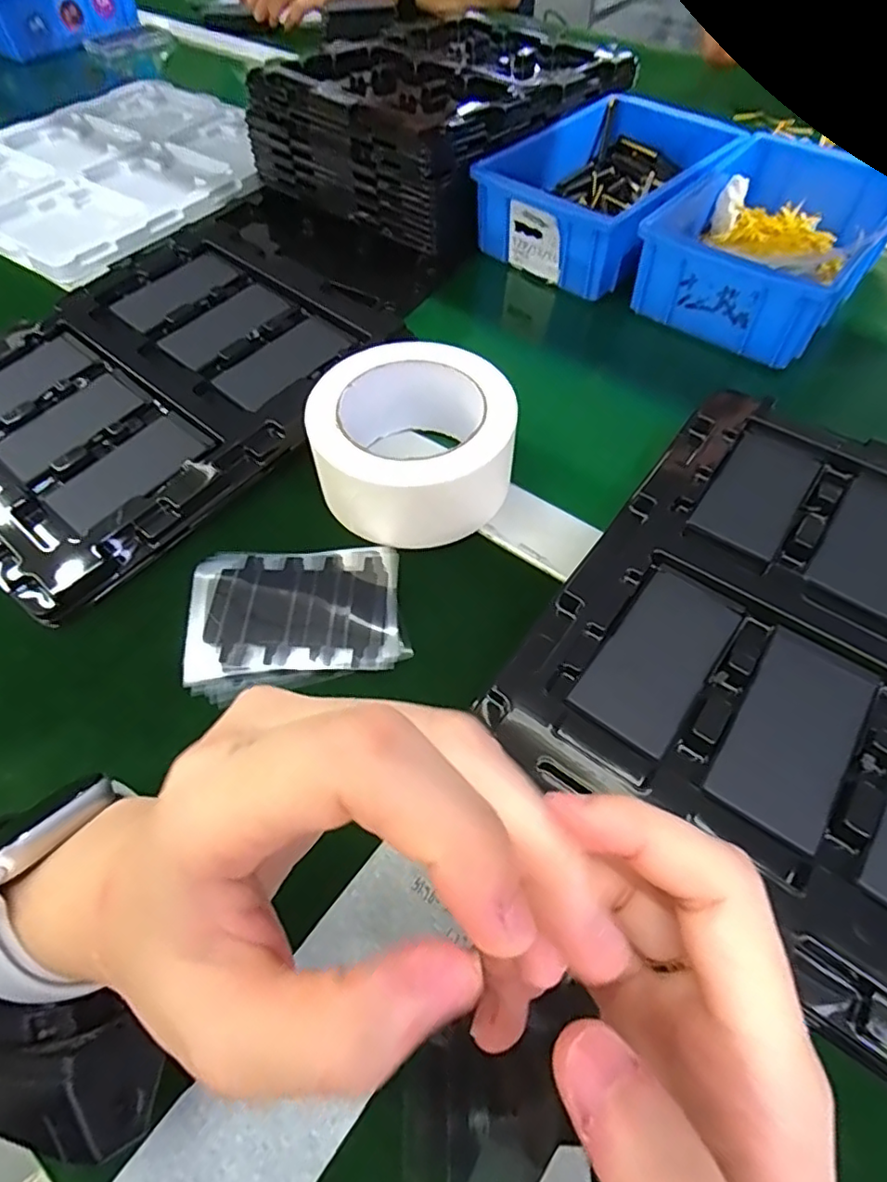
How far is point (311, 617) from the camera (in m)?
0.311
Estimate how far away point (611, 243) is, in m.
0.492
